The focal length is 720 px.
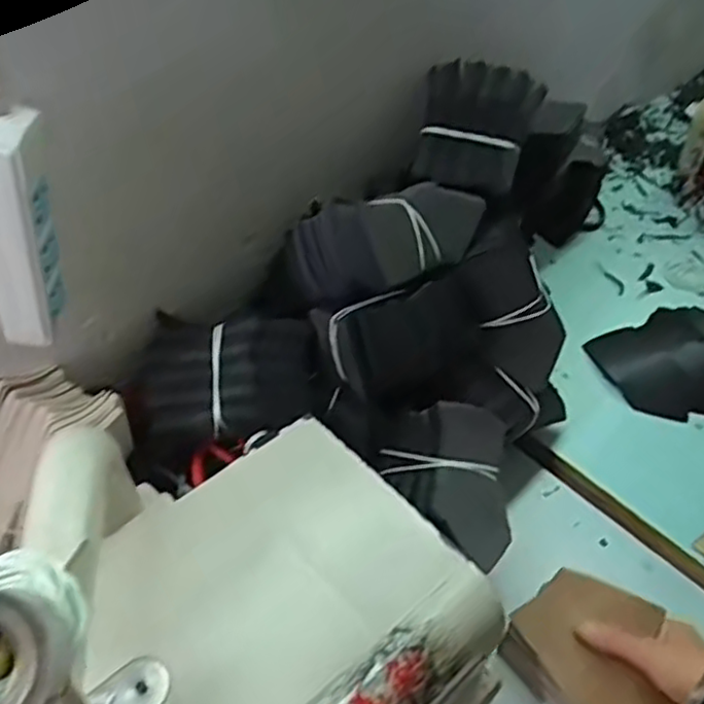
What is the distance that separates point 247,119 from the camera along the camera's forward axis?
85.3 cm

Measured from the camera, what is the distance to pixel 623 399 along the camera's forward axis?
817 mm

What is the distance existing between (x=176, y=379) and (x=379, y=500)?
222 millimetres

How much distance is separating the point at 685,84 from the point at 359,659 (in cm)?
135.6

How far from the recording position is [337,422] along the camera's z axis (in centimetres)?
69.8

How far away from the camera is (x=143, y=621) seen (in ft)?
1.549

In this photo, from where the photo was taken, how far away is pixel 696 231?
107.9 cm

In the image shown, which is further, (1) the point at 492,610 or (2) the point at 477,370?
(2) the point at 477,370

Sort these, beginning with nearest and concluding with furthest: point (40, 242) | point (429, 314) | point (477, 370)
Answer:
point (40, 242), point (429, 314), point (477, 370)

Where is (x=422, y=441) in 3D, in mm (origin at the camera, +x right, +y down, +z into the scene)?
(61, 76, 621)

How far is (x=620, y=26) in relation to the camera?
1110mm

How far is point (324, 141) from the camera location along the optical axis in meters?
0.791

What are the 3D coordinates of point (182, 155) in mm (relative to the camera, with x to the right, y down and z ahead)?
(-213, -247, 911)

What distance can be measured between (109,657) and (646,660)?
1.247 ft

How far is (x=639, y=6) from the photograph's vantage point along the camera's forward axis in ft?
3.491

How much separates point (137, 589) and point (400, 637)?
0.179 metres

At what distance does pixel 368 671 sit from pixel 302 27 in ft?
2.093

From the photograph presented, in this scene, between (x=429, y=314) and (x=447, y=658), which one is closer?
(x=447, y=658)

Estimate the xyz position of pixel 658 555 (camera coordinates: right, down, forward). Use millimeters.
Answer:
(293, 195, 693)

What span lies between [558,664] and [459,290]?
0.330 metres

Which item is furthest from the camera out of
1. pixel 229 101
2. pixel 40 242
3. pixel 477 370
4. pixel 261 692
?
pixel 229 101

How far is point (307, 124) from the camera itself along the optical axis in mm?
803

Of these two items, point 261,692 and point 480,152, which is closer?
point 261,692
